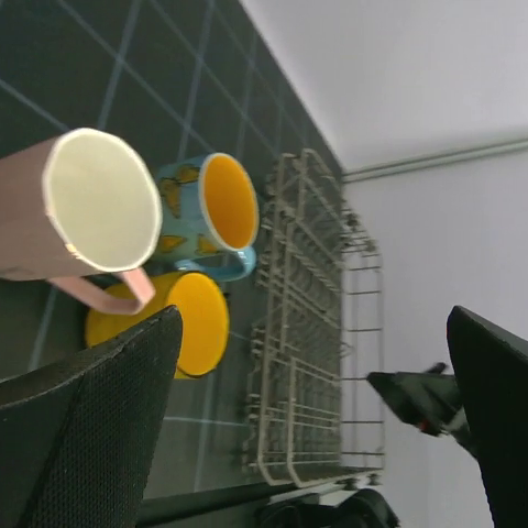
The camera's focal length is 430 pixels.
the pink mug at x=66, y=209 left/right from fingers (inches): 6.2 left
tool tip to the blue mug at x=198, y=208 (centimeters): 21.2
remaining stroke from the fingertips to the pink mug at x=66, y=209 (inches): 4.7
